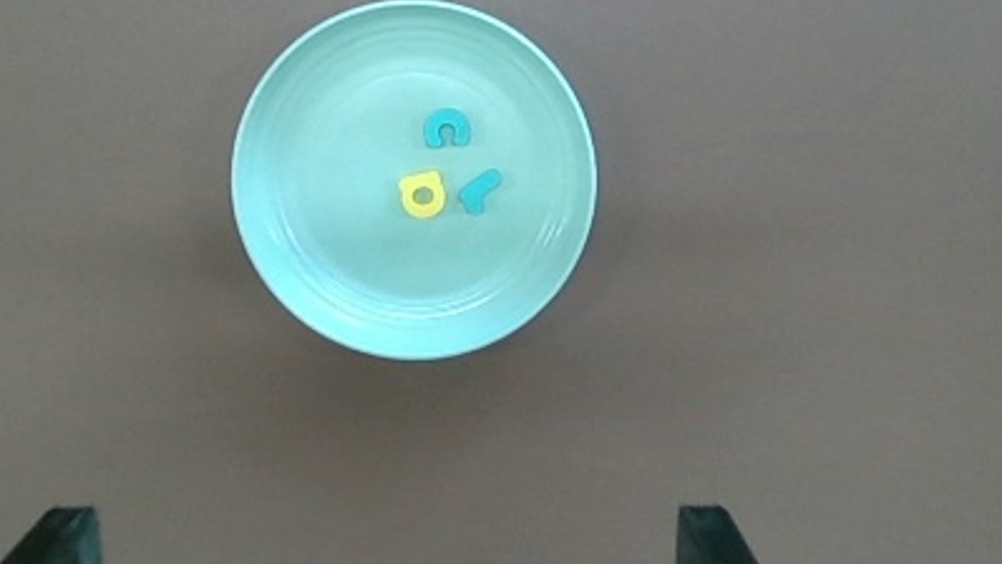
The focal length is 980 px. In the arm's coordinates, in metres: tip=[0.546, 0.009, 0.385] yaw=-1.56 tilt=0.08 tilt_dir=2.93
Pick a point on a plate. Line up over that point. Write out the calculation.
Plate: pixel (414, 159)
Going straight down, the gripper lands at: (447, 153)
Offset right in the image: about -0.019 m
Offset up in the image: about -0.003 m
Image right, in the arm's axes = (cos(yaw), sin(yaw)) = (cos(-1.56), sin(-1.56)) = (0.011, -1.000)
Image up, in the arm's axes = (-sin(yaw), cos(yaw)) = (1.000, 0.011)
Move = offset right * image right + offset up * image up = -0.019 * (0.011, -1.000) + (-0.003) * (1.000, 0.011) = (-0.003, 0.019) m
Goal = tip + move = (0.546, 0.009) + (-0.003, 0.019) = (0.543, 0.028) m
Length of the move = sqrt((-0.003)^2 + 0.019^2) = 0.019 m
Lined up before moving (within 0.02 m)? 0.019 < 0.02, so yes
